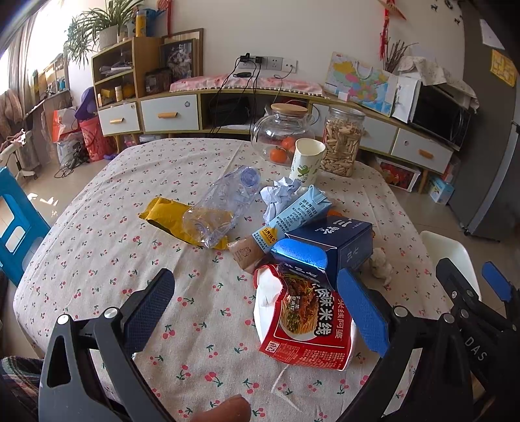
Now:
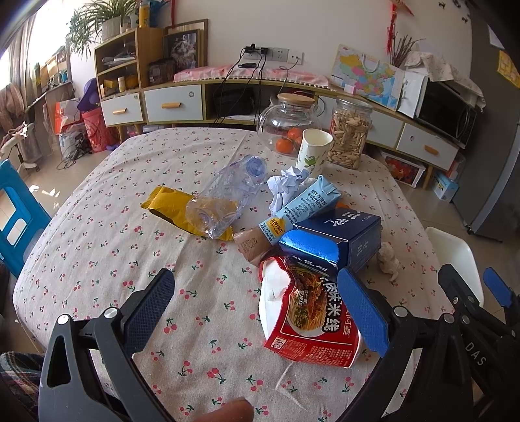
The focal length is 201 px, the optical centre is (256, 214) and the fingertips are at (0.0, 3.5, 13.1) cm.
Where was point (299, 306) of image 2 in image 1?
[291, 311]
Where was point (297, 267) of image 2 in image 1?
[289, 274]
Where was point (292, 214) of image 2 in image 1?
[284, 223]
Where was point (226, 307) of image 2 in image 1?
[222, 314]
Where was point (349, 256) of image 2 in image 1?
[339, 263]
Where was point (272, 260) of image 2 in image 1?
[265, 267]
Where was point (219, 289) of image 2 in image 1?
[215, 296]
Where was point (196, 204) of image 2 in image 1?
[192, 215]
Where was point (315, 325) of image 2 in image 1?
[307, 329]
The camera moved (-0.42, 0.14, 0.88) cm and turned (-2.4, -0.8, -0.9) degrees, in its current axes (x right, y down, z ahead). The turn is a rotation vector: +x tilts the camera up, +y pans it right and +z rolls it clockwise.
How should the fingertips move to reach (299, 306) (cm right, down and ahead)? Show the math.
Same point in image 1: (291, 311)
Lens distortion: small
Without the rotation = (291, 311) rotated by (2.4, 0.8, 0.9) degrees = (292, 302)
Parallax in x = 292 - 299 = -7 px, too small to triangulate
Depth by eye: about 14.4 cm
Right of the camera: about 3.4 cm
Down from the camera: about 7.2 cm
From the fingertips = (right, down, depth) - fingertips = (3.4, 7.2, 14.4) - (0.0, 3.5, 13.1) = (3.4, 3.7, 1.3) cm
Between the fingers? no
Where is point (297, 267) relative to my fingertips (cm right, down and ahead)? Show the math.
Same point in image 1: (289, 274)
Lens distortion: small
Without the rotation = (289, 274) rotated by (2.4, 0.8, 0.9) degrees = (291, 266)
Parallax in x = 291 - 297 = -6 px, too small to triangulate
Depth by eye: about 17.2 cm
Right of the camera: about 3.7 cm
Down from the camera: about 4.7 cm
From the fingertips = (right, down, depth) - fingertips = (3.7, 4.7, 17.2) - (0.0, 3.5, 13.1) = (3.7, 1.2, 4.1) cm
Between the fingers? no
